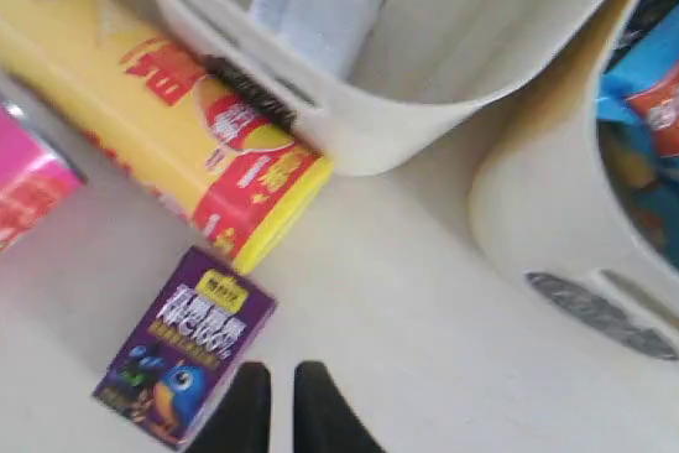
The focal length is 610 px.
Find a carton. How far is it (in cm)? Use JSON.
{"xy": [313, 8], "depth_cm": 23.4}
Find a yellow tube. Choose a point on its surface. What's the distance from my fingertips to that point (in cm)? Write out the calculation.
Where the fingertips would meet: pixel (290, 404), depth ≈ 12.0 cm
Yellow tube: pixel (123, 108), depth ≈ 26.5 cm
Ahead = object depth - fingertip depth = 26.5 - 12.0 = 14.5 cm
Right of the fingertips ≈ -7.3 cm
Down from the fingertips ≈ -9.0 cm
Straight-line distance = √(ahead² + right² + down²) = √(14.5² + (-7.3)² + (-9.0)²) = 18.6 cm
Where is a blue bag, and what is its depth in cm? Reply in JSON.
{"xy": [653, 94], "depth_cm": 24.5}
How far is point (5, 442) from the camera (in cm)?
30.9
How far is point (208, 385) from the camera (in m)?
0.285
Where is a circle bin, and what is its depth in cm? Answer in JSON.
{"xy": [554, 207], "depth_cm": 22.0}
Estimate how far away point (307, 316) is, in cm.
32.6
